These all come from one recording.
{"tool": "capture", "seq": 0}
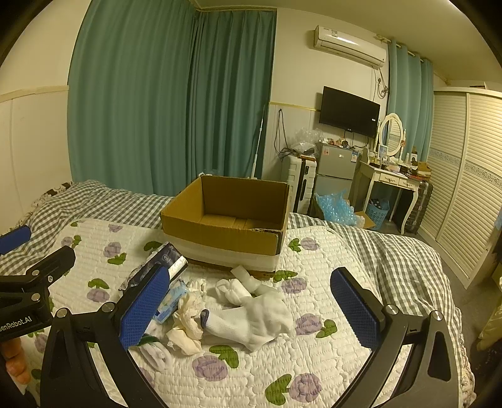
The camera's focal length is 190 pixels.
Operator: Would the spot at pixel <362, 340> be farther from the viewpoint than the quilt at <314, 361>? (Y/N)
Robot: N
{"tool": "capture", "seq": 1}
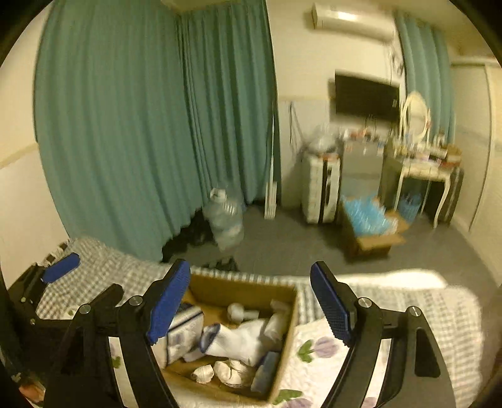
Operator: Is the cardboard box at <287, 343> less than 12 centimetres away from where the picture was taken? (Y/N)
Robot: N
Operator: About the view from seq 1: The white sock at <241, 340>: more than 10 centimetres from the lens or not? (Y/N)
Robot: Y
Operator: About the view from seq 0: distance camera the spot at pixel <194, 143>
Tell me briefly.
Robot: About 205.1 centimetres from the camera.
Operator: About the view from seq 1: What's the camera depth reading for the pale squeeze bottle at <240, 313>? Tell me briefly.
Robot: Somewhere near 32.1 centimetres.
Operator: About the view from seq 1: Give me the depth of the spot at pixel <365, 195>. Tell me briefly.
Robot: The spot at pixel <365, 195> sits about 146.6 centimetres away.
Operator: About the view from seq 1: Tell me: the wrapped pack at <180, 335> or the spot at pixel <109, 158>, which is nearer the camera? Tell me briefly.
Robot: Should be the wrapped pack at <180, 335>.
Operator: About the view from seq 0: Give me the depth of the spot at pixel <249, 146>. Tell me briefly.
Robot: 208.3 centimetres from the camera.
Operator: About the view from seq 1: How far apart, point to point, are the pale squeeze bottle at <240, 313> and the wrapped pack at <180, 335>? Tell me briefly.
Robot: My estimate is 12.5 centimetres.
